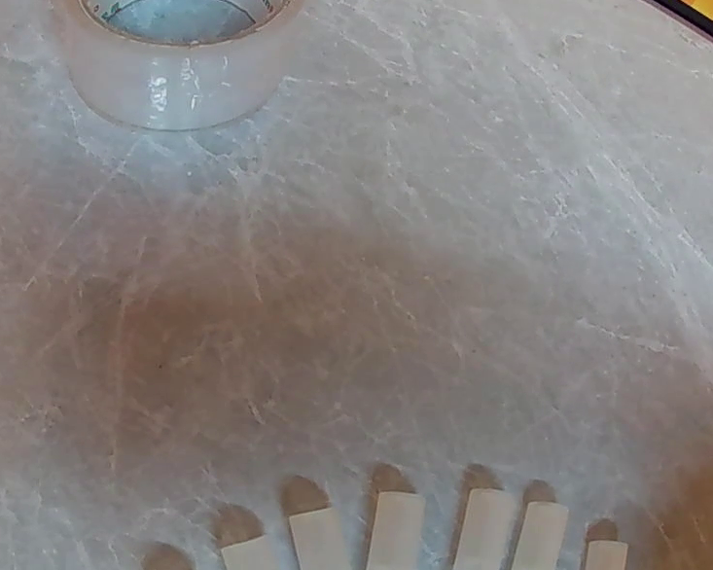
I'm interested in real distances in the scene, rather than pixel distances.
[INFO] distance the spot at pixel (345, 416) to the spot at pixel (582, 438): 9 centimetres
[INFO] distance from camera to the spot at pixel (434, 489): 21 centimetres
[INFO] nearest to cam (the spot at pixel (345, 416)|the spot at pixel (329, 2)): the spot at pixel (345, 416)
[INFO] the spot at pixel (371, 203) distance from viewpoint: 25 centimetres
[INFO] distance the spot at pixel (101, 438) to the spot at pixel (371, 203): 13 centimetres
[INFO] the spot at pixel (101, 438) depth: 19 centimetres
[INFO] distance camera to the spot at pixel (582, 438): 24 centimetres
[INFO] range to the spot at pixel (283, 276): 23 centimetres
